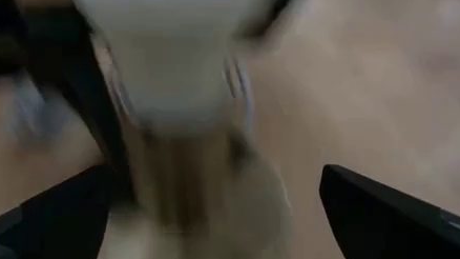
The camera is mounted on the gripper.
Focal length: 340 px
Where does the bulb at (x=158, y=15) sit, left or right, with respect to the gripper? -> It's left for the bulb at (x=158, y=15).
